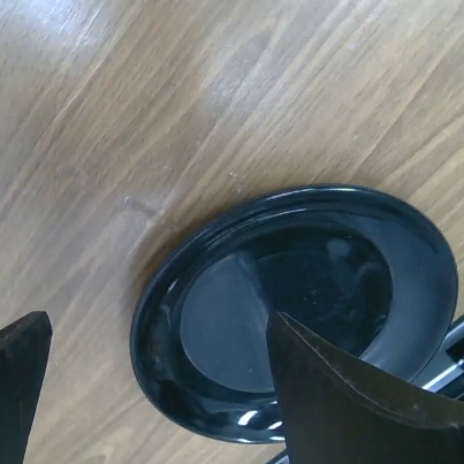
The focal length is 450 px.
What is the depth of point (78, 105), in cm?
15.9
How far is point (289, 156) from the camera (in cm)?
17.7
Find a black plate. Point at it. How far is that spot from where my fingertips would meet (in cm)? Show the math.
Where the fingertips would meet: pixel (157, 322), depth ≈ 14.9 cm
Black plate: pixel (347, 259), depth ≈ 19.7 cm
Forward = object depth − fingertip depth = 19.7 − 14.9 = 4.8 cm
Right of the fingertips ≈ 8.1 cm
Down from the fingertips ≈ -2.1 cm
Straight-line distance = √(forward² + right² + down²) = √(4.8² + 8.1² + (-2.1)²) = 9.6 cm
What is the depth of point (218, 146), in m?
0.172
